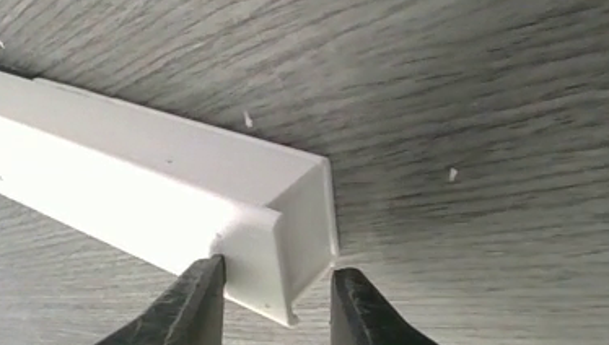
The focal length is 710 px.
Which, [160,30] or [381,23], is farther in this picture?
[160,30]

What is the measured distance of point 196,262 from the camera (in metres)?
0.141

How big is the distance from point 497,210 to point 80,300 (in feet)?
0.662

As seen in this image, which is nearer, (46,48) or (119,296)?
(46,48)

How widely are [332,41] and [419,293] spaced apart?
59 mm

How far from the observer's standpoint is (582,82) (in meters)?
0.107

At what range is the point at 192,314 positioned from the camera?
0.109 metres

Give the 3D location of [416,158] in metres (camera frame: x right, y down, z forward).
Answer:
(0.021, -0.003, 0.134)

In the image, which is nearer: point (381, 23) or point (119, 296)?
point (381, 23)

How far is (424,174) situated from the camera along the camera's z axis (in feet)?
0.443

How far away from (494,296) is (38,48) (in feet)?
0.453

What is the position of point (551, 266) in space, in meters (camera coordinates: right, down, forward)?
(0.045, 0.017, 0.128)

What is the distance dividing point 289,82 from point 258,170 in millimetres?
19

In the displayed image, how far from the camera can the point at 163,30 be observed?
0.521 ft

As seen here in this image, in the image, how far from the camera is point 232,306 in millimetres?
207

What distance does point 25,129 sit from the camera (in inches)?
6.74

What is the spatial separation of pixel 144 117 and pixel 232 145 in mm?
28

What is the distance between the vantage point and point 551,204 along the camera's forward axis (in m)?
0.121

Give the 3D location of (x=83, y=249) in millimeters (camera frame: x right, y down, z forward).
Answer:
(-80, 28, 251)

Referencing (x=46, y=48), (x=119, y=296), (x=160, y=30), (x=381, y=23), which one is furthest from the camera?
(x=119, y=296)

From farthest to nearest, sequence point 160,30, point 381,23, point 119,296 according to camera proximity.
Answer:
point 119,296
point 160,30
point 381,23

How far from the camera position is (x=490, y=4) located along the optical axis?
109 mm

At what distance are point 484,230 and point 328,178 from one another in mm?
34
